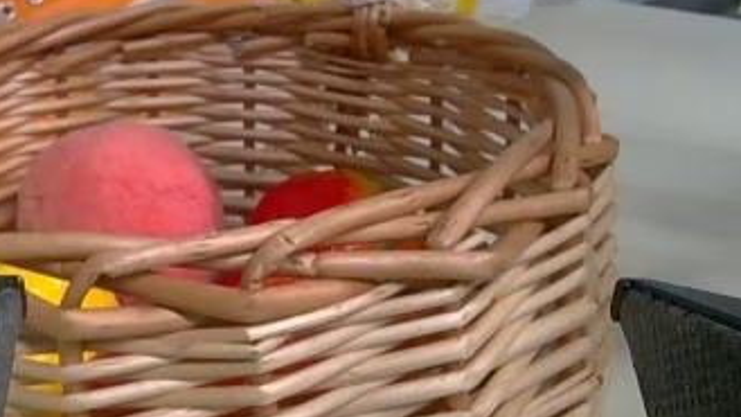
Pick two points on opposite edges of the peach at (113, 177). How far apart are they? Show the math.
Actual size ≈ 5.7 cm
Edge pixels: (25, 174), (212, 181)
Size in the image = √((212 - 25)² + (181 - 174)²) = 187 px
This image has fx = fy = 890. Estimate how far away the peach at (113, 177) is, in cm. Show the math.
Distance from the camera = focal length × actual size / size in the image = 890 × 5.7 / 187 = 27.1 cm
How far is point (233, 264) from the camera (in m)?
0.13
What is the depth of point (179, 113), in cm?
30.0
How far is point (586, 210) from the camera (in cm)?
15.8
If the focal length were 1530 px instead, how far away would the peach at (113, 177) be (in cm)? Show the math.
Distance from the camera = focal length × actual size / size in the image = 1530 × 5.7 / 187 = 46.6 cm
